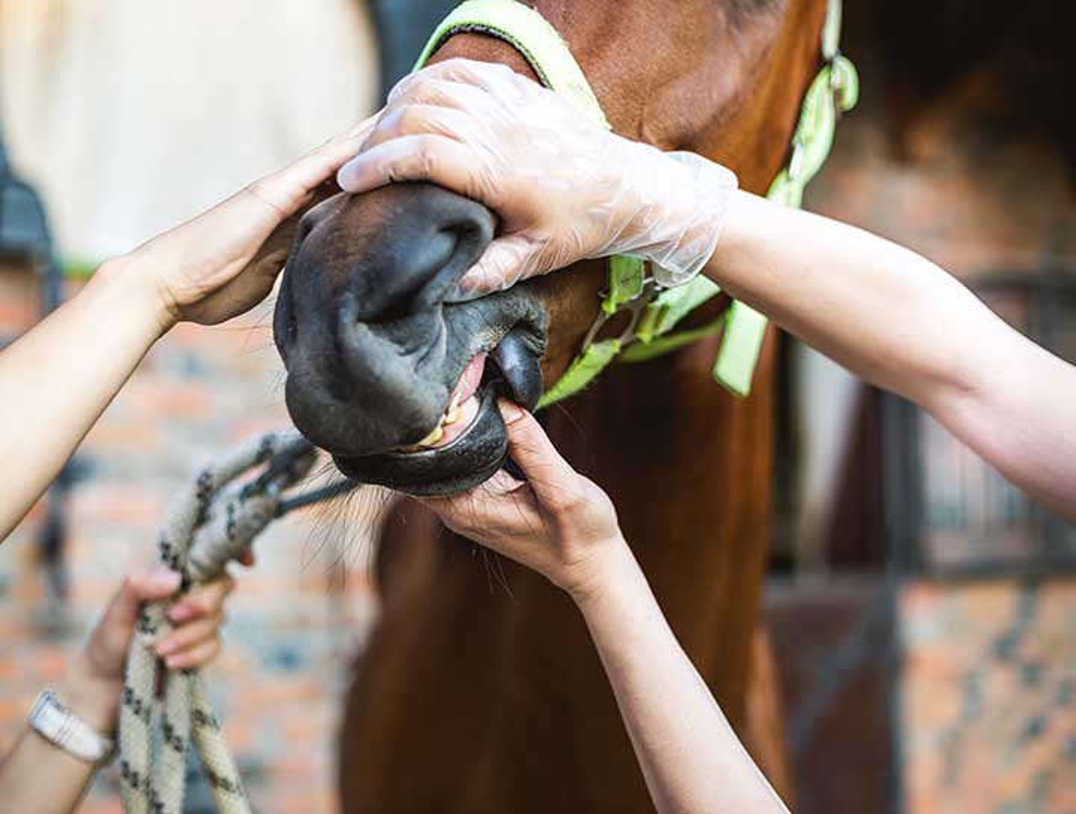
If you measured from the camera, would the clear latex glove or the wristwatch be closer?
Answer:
the clear latex glove
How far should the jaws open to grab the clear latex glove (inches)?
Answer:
about 4.0 inches
